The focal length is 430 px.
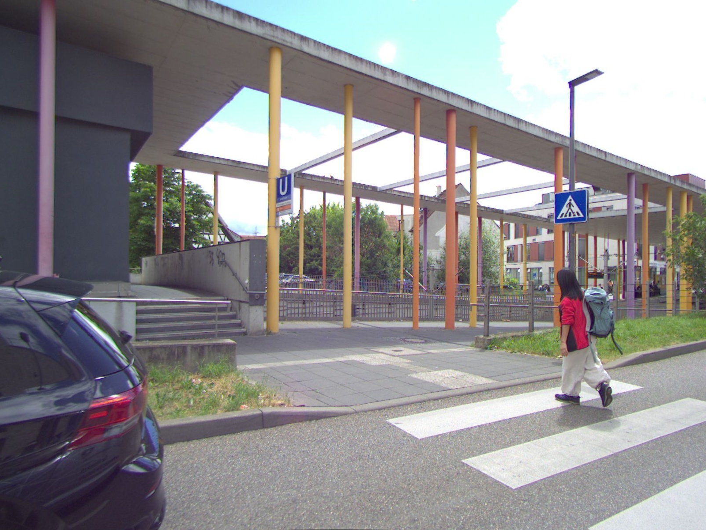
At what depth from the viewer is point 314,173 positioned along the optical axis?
22895mm

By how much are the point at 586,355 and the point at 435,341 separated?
14.5 feet

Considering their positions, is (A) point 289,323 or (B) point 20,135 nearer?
(B) point 20,135

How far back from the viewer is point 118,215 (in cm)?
888

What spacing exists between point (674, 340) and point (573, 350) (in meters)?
5.54

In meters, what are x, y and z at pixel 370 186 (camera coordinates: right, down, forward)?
(1.01, -4.34, 24.95)

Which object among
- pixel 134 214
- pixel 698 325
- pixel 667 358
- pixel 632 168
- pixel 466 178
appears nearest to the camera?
pixel 667 358

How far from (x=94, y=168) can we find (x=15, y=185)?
53.8 inches

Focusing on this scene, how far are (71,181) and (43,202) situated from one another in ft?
2.90

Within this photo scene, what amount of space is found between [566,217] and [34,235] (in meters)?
10.0

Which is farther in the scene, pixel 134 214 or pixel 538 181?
pixel 134 214

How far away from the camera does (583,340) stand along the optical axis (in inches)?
194

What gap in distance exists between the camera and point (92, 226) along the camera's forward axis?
28.3 ft

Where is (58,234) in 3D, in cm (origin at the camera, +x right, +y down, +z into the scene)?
(-575, -58, 831)

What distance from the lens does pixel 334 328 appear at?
10.5 metres

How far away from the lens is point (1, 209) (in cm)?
781

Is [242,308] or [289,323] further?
[289,323]

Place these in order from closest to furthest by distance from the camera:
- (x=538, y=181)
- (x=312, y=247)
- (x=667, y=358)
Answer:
(x=667, y=358)
(x=538, y=181)
(x=312, y=247)

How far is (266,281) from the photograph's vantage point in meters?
9.72

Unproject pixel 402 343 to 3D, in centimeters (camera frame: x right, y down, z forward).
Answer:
(100, 154, 882)

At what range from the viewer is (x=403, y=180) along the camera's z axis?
76.9 feet

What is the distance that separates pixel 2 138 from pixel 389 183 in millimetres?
18954

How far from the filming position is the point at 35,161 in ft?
25.3
